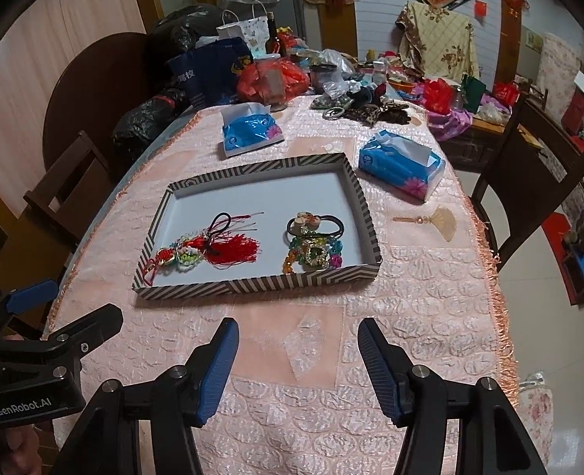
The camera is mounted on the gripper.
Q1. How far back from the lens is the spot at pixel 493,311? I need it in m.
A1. 0.227

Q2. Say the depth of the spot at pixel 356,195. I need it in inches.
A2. 14.0

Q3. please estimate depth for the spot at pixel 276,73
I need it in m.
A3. 0.578

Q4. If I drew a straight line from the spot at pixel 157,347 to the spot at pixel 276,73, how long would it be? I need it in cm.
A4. 69.3

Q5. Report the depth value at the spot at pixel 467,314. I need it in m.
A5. 0.235

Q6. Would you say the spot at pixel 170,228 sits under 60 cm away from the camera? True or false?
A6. True

